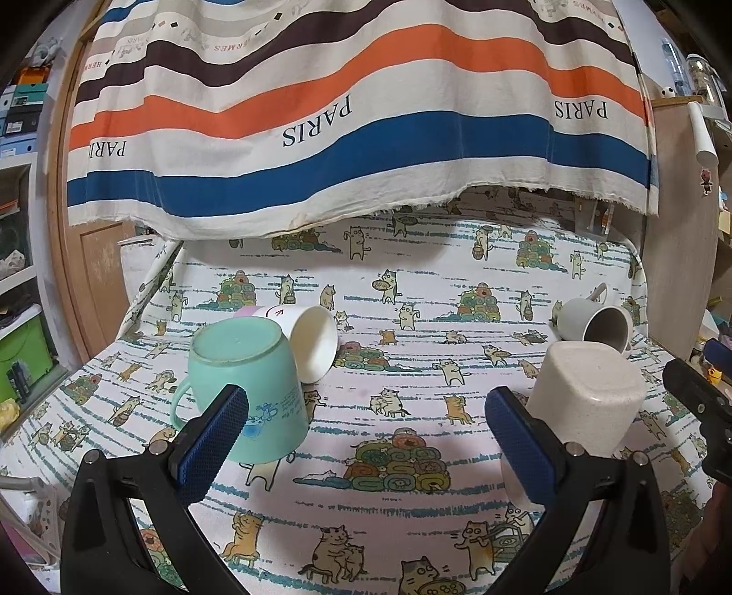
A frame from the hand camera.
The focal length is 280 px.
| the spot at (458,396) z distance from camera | 25.7 cm |
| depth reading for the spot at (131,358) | 29.0 cm |
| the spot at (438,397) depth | 25.7 cm |
